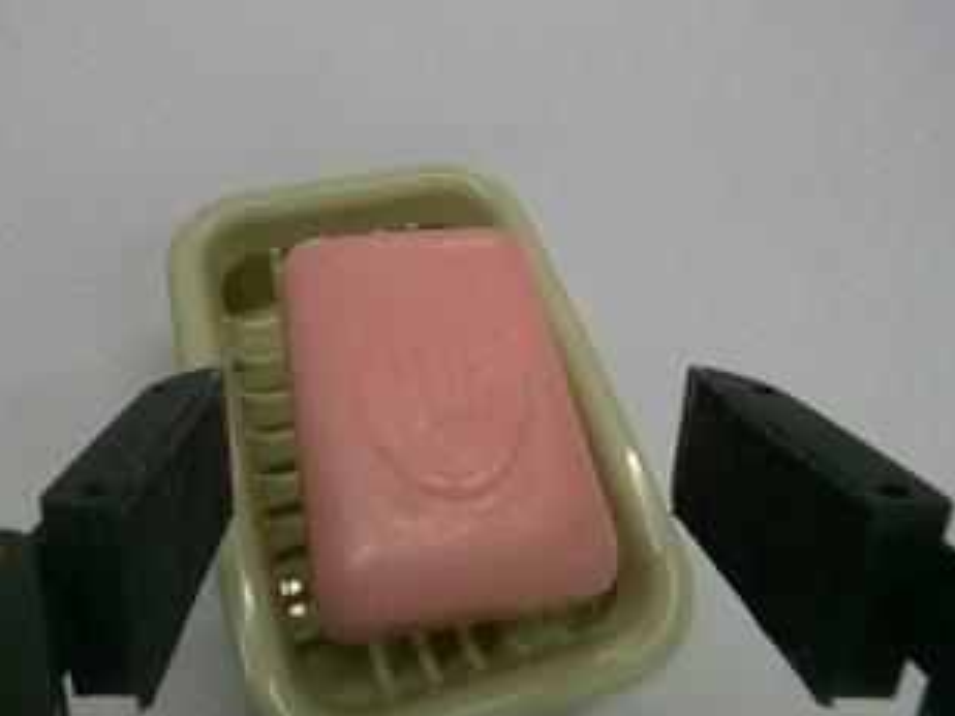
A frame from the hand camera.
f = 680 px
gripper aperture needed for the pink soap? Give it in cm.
5.2

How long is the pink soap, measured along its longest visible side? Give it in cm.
7.6

